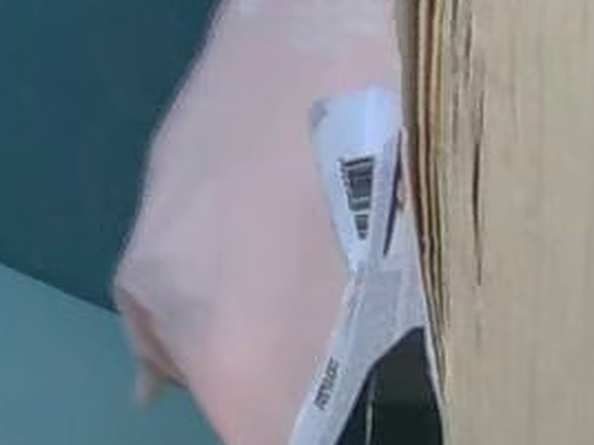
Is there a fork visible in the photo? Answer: No, there is no fork visible in the photo.
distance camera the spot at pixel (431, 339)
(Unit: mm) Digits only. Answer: 74
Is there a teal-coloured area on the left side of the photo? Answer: Yes, there is a teal-coloured area on the left side.
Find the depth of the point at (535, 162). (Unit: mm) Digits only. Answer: 72
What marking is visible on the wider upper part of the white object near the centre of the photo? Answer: It bears a stack of short, dark bars.
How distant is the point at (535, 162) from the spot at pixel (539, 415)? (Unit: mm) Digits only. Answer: 20
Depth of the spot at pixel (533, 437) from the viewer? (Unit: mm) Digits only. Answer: 70
